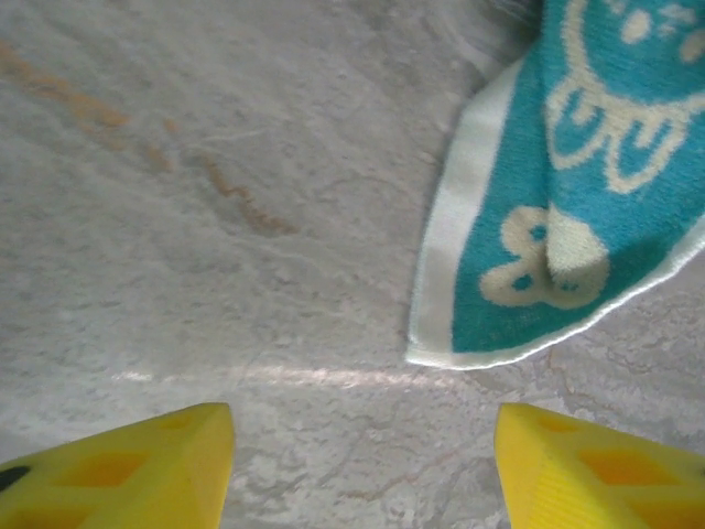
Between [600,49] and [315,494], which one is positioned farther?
[315,494]

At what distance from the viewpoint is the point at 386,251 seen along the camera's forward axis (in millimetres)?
141

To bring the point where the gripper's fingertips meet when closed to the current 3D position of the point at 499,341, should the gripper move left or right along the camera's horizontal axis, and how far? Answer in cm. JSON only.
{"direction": "right", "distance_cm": 4.8}

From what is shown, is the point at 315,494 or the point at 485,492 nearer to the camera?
the point at 315,494

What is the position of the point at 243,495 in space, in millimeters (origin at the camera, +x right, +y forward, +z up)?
(-38, 143, -77)

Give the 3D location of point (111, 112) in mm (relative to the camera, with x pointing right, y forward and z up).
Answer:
(-65, 113, 40)

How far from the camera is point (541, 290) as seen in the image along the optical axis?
0.155 m

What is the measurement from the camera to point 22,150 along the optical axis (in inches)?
4.30

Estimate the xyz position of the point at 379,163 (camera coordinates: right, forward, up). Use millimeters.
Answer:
(7, 136, 32)

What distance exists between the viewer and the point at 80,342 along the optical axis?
12.1 cm

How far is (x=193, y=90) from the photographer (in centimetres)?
11.8

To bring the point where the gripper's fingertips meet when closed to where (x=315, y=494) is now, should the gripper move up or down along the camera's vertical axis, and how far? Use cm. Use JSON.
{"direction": "down", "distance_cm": 4.5}

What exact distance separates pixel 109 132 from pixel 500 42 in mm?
121

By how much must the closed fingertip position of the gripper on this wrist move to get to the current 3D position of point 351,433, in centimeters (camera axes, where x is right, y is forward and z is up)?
(-0.3, 5.7, -2.4)

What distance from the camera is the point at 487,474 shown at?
0.558 feet

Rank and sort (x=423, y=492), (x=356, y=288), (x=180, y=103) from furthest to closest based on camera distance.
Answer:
(x=423, y=492)
(x=356, y=288)
(x=180, y=103)

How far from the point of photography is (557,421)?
0.264 ft

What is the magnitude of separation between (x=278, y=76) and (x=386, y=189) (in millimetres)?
46

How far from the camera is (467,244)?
0.148 meters

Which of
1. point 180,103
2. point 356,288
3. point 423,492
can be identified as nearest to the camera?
point 180,103

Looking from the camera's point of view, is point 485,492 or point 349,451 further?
point 485,492

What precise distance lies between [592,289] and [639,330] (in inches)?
2.23

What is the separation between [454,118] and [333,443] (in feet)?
0.382

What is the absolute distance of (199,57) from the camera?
0.382 ft

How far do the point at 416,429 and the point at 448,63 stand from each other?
4.94 inches

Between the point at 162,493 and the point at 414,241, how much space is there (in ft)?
0.335

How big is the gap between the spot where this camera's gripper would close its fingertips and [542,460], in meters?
0.037
